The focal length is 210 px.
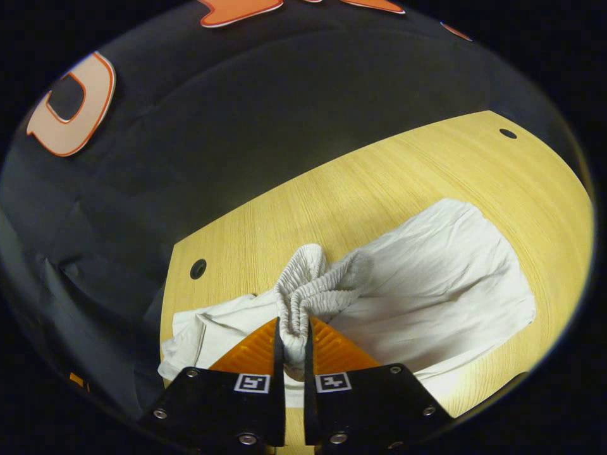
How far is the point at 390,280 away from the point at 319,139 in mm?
344

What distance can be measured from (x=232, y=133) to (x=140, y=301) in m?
0.61

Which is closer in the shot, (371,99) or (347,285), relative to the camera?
(347,285)

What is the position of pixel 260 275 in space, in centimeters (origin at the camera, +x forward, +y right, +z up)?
(33.6, -7.4, -9.5)

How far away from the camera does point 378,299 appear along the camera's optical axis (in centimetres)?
19.3

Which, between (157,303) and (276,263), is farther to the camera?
(157,303)

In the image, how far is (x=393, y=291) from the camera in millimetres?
192

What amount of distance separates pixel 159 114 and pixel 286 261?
0.37m

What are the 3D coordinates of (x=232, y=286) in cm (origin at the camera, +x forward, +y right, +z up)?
(34.6, -13.0, -12.5)

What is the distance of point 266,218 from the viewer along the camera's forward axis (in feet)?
1.39

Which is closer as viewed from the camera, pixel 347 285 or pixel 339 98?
pixel 347 285

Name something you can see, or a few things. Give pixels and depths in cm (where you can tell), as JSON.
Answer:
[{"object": "wooden table", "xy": [389, 182], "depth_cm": 34.1}, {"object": "gathered elastic waistband", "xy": [303, 291]}]

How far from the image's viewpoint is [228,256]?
40.1cm

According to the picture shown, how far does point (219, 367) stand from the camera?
6.7cm

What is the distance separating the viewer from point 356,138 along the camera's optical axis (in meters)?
0.41

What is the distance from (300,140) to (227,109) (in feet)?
0.54

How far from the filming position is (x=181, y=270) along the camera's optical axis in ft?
1.48

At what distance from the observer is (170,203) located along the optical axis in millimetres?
402
